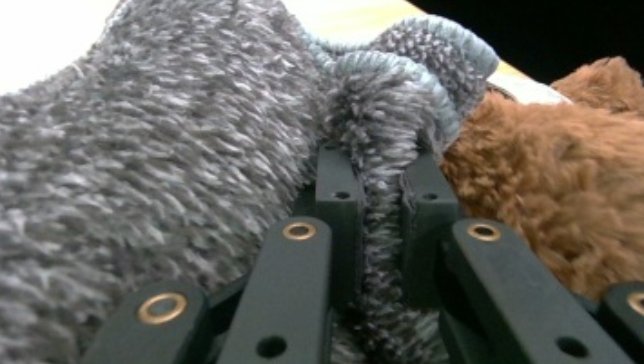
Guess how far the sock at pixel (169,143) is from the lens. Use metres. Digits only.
0.086
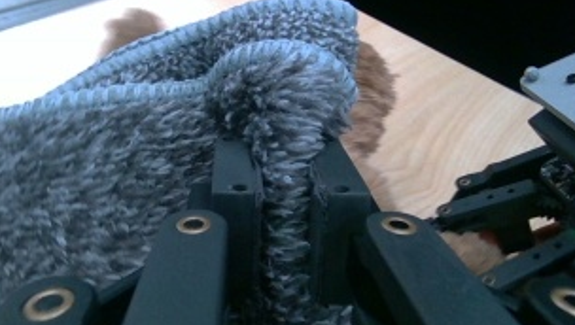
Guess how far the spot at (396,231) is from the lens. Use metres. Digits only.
0.077
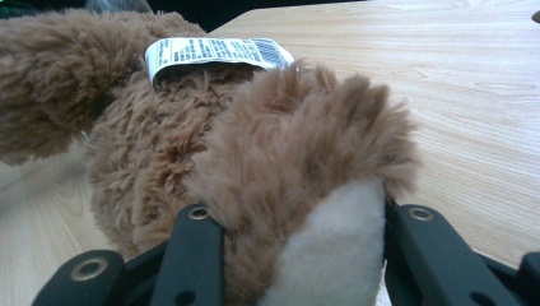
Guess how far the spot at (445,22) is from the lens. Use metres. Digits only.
0.318
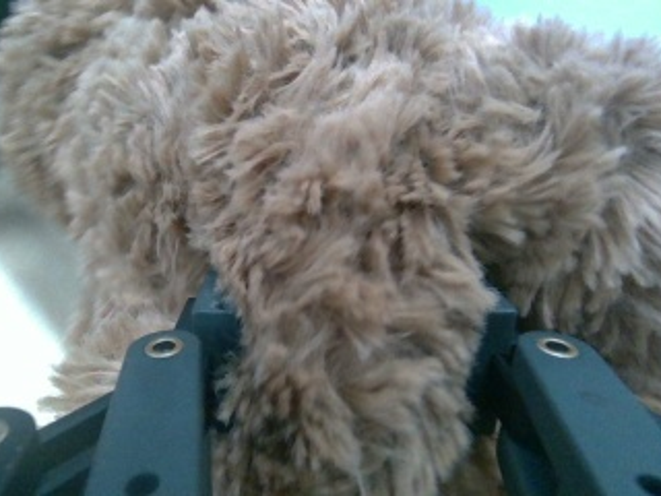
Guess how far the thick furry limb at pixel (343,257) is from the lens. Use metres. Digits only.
0.075
